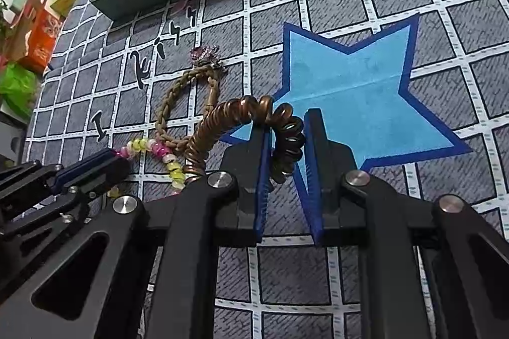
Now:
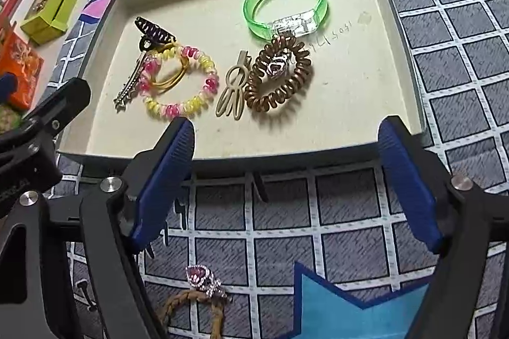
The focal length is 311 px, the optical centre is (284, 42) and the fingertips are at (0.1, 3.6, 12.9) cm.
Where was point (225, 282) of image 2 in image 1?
[223, 56]
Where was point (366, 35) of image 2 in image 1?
out of view
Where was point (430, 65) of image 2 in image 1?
out of view
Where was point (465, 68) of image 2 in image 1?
out of view
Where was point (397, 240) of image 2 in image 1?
out of view
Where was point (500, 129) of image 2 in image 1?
out of view
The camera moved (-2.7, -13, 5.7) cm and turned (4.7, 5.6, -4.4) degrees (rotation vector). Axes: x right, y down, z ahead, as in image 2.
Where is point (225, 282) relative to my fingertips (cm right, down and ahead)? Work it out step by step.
Same point in image 1: (223, 56)
Lens distortion: too large to triangulate
Depth by eye ≈ 15.2 cm
Right of the camera ≈ -3.8 cm
Down from the camera ≈ 15.4 cm
From the fingertips = (right, down, depth) − fingertips = (-3.8, 15.4, 15.2) − (0.1, 3.6, 12.9) = (-3.9, 11.8, 2.3) cm
Is that point where the fingertips would close? no
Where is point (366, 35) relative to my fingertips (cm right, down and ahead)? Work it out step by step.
Same point in image 1: out of view, so can't triangulate
Depth by eye ≈ 24.2 cm
Right of the camera ≈ 6.6 cm
Down from the camera ≈ -0.6 cm
From the fingertips = (right, down, depth) − fingertips = (6.6, -0.6, 24.2) − (0.1, 3.6, 12.9) = (6.5, -4.2, 11.3) cm
Is that point where the fingertips would close? no
